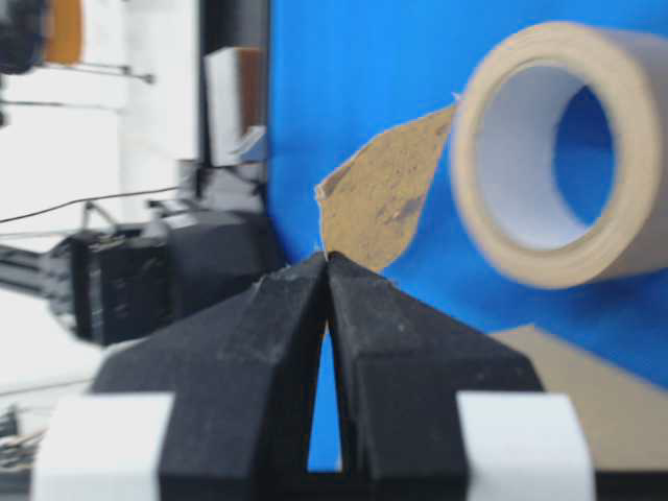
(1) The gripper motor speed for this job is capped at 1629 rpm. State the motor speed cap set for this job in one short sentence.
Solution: The motor speed is capped at 1629 rpm.
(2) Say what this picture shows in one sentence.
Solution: A dark gripper with white patches on its fingers reaches over a blue surface holding a beige roll and brown pieces, with blurry dark equipment and cables on the left.
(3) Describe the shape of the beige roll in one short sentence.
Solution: It is a round ring with an open hole in the middle.
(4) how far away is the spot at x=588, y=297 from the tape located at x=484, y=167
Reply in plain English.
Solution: Going straight from the tape located at x=484, y=167 to the spot at x=588, y=297 covers 7.3cm.
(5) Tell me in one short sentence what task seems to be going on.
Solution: The gripper seems to be picking up or handling a loose brown piece that's between its fingertips and the roll.
